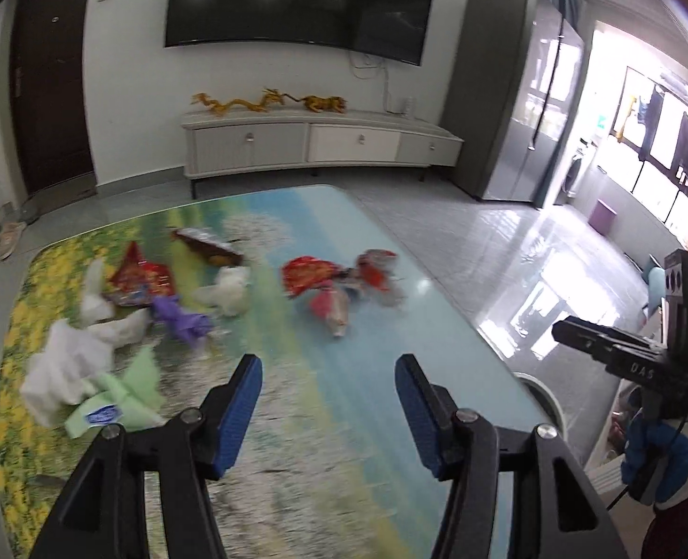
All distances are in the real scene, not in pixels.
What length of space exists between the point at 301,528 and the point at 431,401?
162 millimetres

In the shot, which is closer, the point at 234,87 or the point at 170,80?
the point at 170,80

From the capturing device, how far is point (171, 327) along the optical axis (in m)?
0.23

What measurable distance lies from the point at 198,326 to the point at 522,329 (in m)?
1.18

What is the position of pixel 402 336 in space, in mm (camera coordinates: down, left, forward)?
(60, -62, 294)

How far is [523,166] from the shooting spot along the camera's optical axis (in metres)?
1.82

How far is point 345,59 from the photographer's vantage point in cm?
137.5

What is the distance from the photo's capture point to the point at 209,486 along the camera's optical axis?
0.15 meters

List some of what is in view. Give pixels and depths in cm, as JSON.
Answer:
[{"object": "light green wrapper", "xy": [120, 397], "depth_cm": 15.2}, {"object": "red snack bag", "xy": [143, 280], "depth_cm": 24.5}, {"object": "table", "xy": [343, 437], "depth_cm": 20.6}, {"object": "white crumpled ball", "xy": [228, 289], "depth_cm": 26.9}, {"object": "purple wrapper", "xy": [181, 320], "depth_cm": 22.4}]

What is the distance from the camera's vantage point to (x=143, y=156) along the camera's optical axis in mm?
1235

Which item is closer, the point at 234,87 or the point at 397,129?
the point at 234,87

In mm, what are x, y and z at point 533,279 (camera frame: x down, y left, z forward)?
(-6, -1023, 1314)

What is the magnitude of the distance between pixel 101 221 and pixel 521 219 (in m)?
2.75

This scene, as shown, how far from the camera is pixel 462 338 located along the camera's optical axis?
0.30 metres

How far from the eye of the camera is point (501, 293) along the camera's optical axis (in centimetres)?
116.1

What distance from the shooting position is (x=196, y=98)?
108.1 centimetres

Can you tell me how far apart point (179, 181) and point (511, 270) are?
6.264 feet
